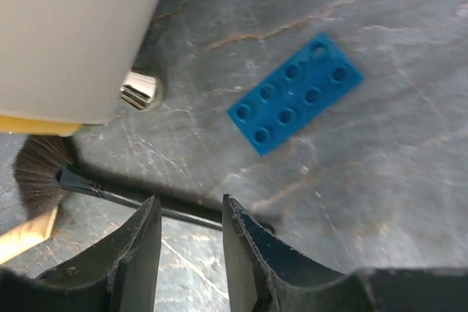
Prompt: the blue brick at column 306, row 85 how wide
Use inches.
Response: Around 1.3 inches

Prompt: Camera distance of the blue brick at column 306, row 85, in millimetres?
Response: Around 180 millimetres

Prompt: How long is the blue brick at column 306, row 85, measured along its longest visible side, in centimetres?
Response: Around 6.3 centimetres

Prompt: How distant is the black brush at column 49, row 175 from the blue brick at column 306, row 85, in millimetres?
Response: Around 175 millimetres

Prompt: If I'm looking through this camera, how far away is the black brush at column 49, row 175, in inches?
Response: Around 9.6 inches

